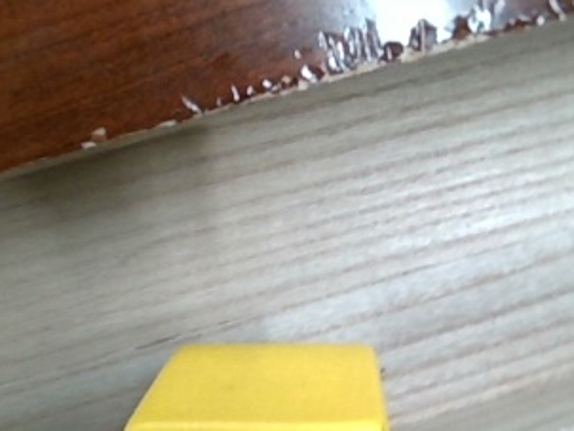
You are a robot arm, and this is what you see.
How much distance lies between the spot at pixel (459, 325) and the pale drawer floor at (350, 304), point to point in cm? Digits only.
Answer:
4.0
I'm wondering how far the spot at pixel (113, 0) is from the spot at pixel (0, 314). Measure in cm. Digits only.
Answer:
13.2
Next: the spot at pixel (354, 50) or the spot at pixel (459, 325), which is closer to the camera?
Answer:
spot at pixel (354, 50)
